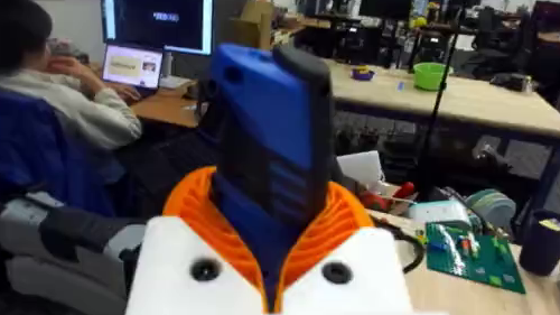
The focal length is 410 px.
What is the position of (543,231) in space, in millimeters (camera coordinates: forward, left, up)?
(779, -483, -136)

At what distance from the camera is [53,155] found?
126.5cm

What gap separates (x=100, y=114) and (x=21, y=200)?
0.94 metres

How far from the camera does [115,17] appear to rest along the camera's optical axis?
6.291 feet

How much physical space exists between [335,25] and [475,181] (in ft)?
8.33

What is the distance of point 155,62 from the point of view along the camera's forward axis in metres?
1.88

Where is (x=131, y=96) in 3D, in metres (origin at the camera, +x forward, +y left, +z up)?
(1.721, 0.635, 0.259)

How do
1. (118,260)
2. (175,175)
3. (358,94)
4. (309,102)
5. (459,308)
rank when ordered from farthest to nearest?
(358,94), (175,175), (459,308), (118,260), (309,102)

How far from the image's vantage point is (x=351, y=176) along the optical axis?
123.8 cm

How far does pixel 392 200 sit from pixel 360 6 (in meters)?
4.19

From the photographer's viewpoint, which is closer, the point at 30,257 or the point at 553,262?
the point at 30,257

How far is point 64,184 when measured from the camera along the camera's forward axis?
51.88 inches

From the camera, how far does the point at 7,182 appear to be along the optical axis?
4.018ft

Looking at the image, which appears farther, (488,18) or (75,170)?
(488,18)

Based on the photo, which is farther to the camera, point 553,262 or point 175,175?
point 175,175

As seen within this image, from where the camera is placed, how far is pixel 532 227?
0.80 metres

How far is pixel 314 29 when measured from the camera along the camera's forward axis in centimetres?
438.2

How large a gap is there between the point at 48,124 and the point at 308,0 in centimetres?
417.7

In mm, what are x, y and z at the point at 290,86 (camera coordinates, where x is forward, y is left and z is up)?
(143, -4, 25)

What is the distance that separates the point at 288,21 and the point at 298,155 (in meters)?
4.58

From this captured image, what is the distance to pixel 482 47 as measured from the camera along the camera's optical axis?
19.142 feet

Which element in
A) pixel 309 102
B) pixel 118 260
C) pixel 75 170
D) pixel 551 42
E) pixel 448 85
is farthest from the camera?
pixel 551 42

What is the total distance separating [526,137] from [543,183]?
298 mm
